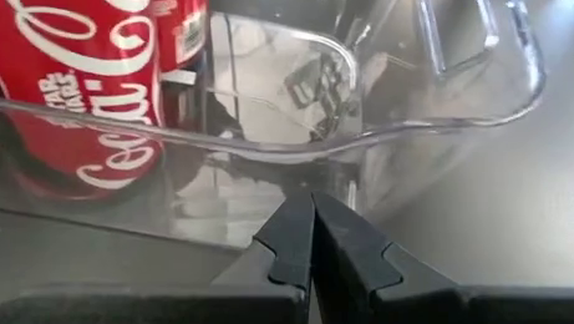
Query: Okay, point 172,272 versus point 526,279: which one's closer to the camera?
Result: point 172,272
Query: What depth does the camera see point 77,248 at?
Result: approximately 0.154 metres
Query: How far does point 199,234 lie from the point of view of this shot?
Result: approximately 0.164 metres
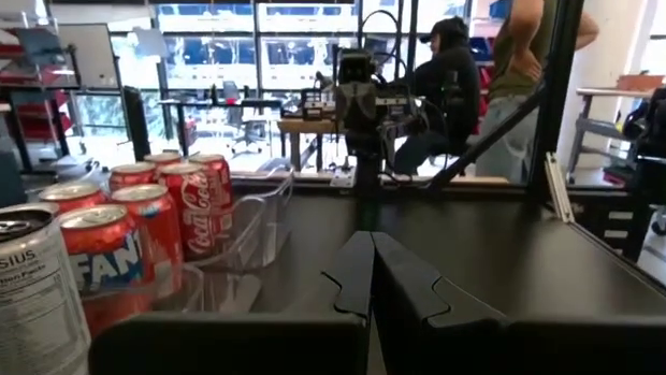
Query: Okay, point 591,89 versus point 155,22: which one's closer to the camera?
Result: point 591,89
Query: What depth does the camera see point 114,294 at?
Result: approximately 0.307 metres
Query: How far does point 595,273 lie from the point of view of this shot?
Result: approximately 0.439 metres
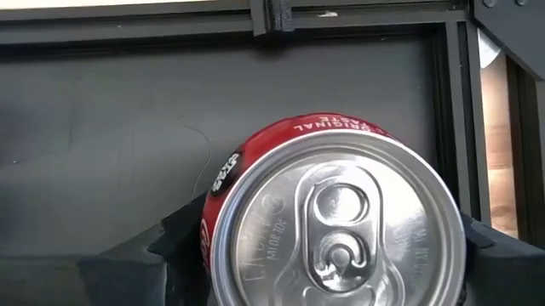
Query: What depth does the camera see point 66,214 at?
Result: approximately 0.177 metres
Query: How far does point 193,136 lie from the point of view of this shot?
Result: approximately 0.181 metres
